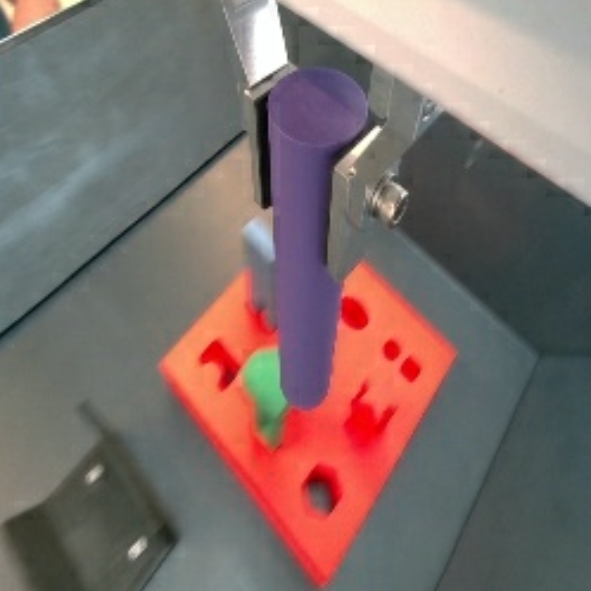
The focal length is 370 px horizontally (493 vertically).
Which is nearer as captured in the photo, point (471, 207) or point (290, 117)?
point (290, 117)

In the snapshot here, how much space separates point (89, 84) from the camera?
48.4 cm

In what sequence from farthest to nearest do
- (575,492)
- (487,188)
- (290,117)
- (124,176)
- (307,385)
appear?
(124,176), (487,188), (575,492), (307,385), (290,117)

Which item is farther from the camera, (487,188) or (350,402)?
(487,188)

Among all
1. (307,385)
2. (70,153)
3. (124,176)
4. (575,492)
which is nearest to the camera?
(307,385)

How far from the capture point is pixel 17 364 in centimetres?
43.3

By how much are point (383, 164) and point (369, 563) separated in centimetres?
35.4

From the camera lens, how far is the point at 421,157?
473 millimetres

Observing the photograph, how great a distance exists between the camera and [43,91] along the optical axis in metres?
0.46

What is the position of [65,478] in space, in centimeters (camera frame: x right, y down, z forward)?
(-24.4, 14.5, 38.7)

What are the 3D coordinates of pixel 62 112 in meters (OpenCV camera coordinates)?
(-0.300, -0.177, 0.469)

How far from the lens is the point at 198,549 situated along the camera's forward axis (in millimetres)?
370

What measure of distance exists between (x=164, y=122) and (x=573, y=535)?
0.60 metres

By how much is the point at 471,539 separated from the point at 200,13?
0.63 m

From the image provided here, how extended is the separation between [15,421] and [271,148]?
1.432 ft

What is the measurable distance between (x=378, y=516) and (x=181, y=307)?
29.8 cm

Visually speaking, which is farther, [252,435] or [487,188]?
[487,188]

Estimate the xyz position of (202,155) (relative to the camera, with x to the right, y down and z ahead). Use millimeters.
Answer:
(-143, -163, 570)

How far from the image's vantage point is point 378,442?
372 millimetres

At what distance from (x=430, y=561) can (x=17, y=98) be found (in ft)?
2.02

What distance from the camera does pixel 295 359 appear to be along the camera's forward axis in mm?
198

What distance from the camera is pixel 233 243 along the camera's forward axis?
0.52 meters

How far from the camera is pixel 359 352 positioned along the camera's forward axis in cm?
41.1
